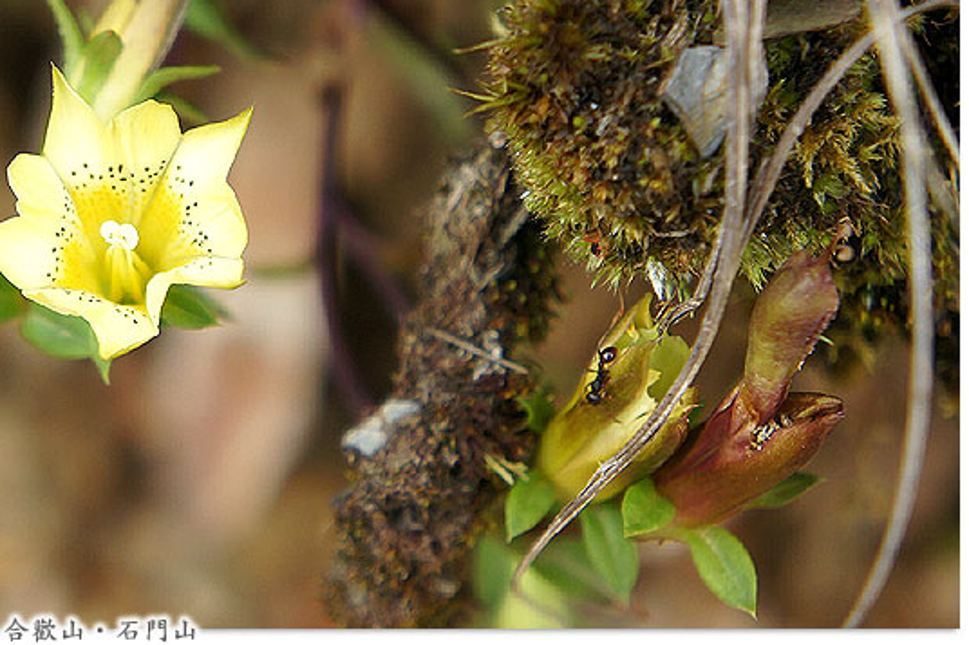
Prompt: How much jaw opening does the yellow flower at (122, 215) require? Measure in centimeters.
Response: 2 centimeters

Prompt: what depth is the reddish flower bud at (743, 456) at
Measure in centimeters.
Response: 9 centimeters

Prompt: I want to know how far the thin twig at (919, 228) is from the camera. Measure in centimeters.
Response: 9 centimeters

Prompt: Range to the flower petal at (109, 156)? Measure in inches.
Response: 4 inches

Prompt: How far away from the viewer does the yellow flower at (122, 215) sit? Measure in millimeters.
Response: 97 millimeters

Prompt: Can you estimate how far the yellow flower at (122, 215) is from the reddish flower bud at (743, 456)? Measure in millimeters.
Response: 53 millimeters

